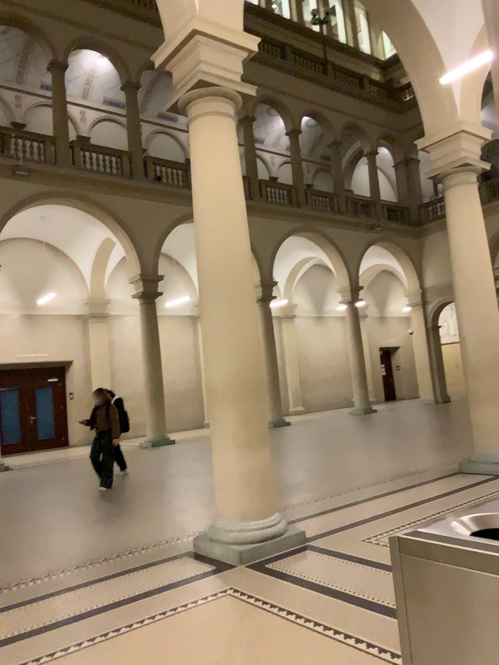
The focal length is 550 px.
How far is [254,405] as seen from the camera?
481 cm

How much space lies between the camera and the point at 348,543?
4.62 meters

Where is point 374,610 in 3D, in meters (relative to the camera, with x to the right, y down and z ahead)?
(0.76, 1.72, 3.34)

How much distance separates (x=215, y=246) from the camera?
4.94 meters

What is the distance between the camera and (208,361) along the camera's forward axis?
4887mm

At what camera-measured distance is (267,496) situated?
4.84 metres

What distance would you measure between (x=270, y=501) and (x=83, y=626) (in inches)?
74.9

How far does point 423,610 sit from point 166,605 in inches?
108

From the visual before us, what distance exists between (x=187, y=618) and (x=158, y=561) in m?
1.15

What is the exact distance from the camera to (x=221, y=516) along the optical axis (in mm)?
4934

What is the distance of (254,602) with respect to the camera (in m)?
3.61

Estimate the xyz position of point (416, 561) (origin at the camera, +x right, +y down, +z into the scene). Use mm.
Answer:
(425, 598, 1405)

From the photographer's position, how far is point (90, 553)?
15.7 ft

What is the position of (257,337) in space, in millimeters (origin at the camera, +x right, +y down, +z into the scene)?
(80, 110, 4922)

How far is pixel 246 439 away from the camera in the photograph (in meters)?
4.77
